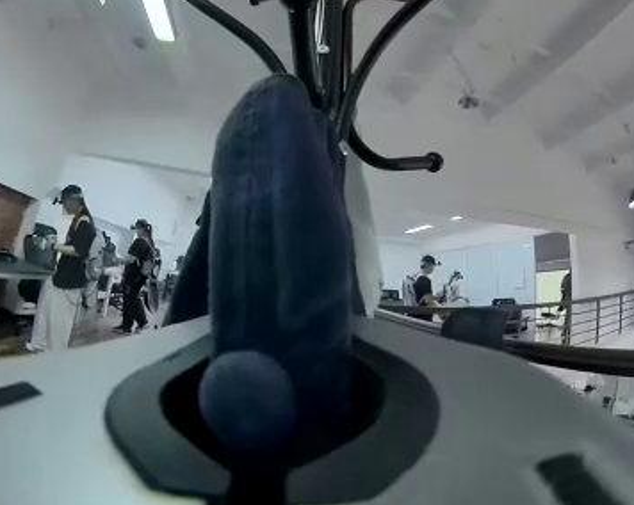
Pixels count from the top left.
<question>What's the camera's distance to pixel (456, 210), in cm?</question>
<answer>Approx. 373 centimetres.</answer>
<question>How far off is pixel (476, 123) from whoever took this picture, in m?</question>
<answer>Approx. 3.15 metres.</answer>
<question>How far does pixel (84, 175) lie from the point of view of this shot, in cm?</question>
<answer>Approx. 255 centimetres.</answer>
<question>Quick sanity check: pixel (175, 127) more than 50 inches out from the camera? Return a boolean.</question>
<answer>True</answer>
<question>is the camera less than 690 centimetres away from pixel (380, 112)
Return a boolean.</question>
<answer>True</answer>
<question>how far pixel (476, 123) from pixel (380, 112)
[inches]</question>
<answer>Approx. 54 inches.</answer>
